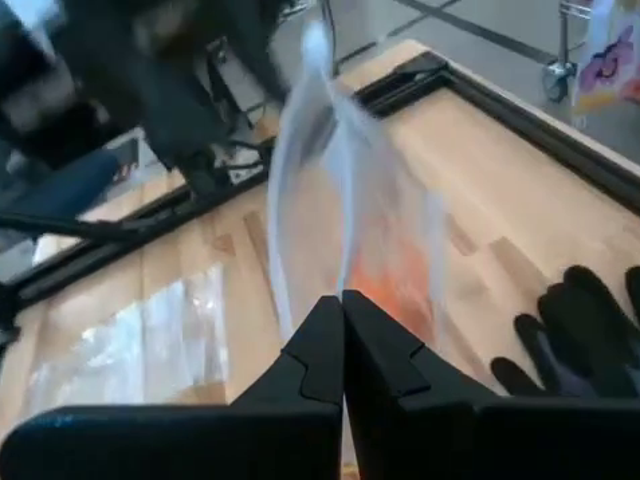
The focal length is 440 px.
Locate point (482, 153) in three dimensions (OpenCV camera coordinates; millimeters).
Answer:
(186, -99, 509)

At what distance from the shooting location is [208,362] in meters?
0.445

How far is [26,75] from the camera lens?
0.172 meters

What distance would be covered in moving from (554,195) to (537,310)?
0.134 m

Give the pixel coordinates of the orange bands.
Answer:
[388, 286]

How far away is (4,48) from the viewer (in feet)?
0.550

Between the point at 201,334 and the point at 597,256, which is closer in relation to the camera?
the point at 597,256

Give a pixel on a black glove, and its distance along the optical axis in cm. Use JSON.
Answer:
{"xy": [623, 335], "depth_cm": 30.6}

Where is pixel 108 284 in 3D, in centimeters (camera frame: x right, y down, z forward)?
(-30.1, 6.4, 60.1)

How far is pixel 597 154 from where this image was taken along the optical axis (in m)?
0.425

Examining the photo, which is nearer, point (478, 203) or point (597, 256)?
point (597, 256)

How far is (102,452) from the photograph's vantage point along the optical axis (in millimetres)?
34

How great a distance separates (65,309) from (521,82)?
1.910 meters

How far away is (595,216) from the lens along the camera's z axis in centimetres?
40.2

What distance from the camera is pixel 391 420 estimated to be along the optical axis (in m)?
0.064

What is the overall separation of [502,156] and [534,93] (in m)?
1.534

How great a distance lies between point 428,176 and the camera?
0.516 meters

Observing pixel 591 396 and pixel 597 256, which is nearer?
pixel 591 396

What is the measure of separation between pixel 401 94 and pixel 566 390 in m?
0.446
